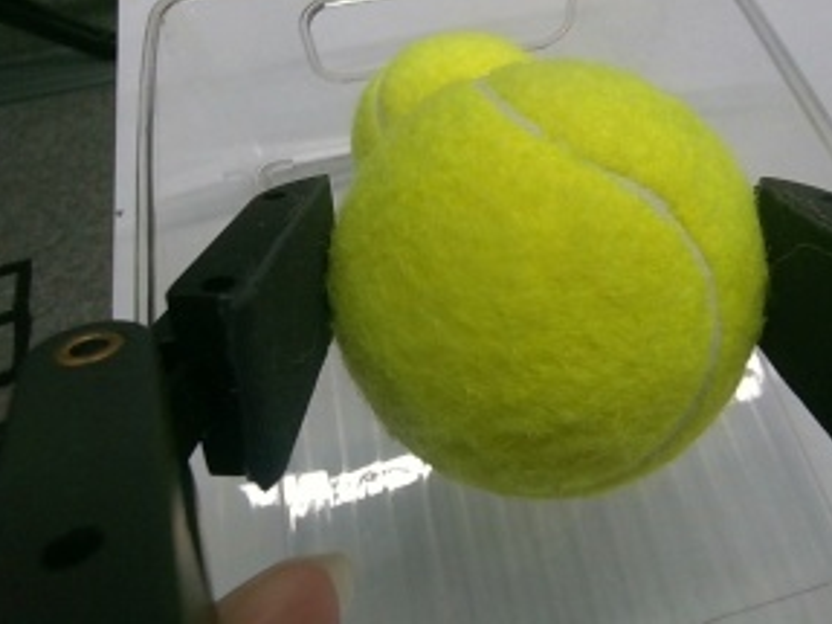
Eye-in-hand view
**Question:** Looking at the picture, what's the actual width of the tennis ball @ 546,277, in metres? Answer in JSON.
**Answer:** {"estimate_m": 0.067}

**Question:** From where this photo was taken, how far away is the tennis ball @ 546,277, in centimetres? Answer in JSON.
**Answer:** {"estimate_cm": 8.0}

